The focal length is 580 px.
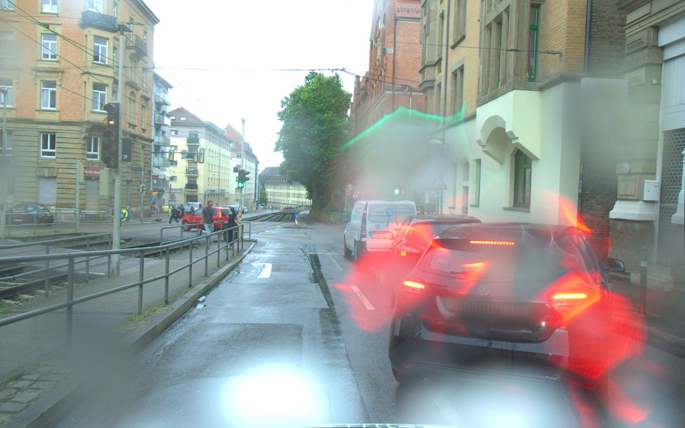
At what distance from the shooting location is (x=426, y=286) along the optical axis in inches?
186

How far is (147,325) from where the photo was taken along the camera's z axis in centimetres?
698

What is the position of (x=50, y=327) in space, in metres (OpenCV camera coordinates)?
(-3.57, 1.34, 6.92)

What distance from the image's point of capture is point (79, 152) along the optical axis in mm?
45657

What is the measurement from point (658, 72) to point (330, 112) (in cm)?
6607

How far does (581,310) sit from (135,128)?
5531cm

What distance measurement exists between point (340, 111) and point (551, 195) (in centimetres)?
6570

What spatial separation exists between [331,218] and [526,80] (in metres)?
57.2

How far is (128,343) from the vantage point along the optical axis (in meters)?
6.07

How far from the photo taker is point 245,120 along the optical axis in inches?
1028

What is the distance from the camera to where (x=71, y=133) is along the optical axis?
4553cm

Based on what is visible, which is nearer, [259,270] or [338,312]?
[338,312]

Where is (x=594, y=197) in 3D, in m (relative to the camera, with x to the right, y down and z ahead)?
(6.51, -0.34, 15.23)

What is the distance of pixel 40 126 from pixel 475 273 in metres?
48.4

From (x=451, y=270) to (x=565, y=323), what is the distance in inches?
35.6

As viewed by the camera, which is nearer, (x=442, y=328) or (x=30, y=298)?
(x=442, y=328)

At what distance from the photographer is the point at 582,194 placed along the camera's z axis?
598 inches

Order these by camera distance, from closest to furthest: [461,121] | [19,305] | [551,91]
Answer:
[19,305]
[551,91]
[461,121]

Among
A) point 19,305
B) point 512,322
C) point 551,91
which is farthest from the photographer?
point 551,91

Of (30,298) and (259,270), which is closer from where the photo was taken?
(30,298)

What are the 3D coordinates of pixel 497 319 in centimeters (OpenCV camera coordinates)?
(114, 78, 436)

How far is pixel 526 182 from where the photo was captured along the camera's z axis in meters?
18.4

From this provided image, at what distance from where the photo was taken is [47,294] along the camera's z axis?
1126 centimetres
